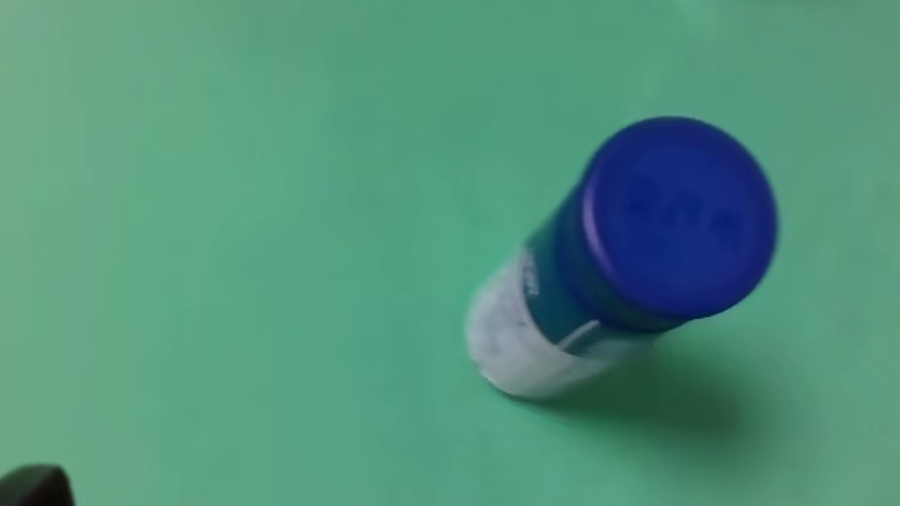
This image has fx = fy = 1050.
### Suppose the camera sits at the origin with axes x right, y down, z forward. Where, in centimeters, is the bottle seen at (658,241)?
(4.6, -0.4, 24.3)

